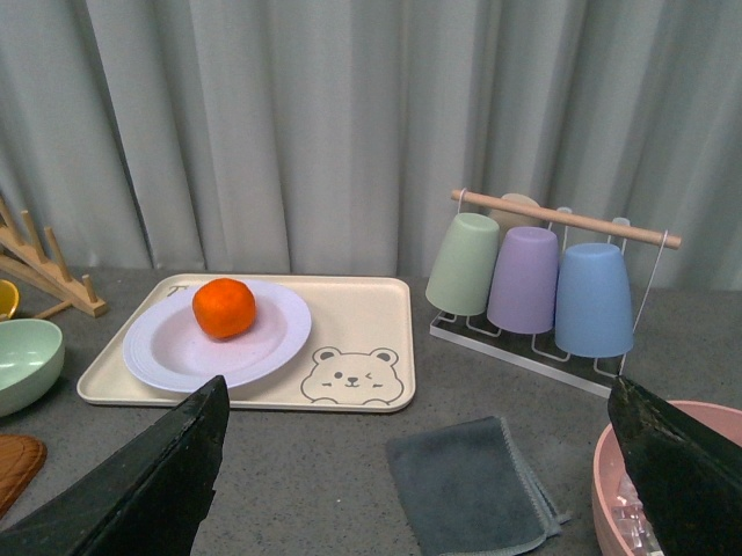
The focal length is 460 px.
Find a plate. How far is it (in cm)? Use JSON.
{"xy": [171, 356], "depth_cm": 56.9}
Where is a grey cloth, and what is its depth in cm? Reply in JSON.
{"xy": [472, 498], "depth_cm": 39.4}
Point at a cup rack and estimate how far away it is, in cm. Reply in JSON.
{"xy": [472, 333], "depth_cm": 60.0}
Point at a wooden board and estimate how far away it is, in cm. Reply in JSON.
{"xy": [21, 452], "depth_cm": 43.2}
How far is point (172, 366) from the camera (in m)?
0.543
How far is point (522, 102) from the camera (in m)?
0.634
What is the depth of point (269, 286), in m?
0.659
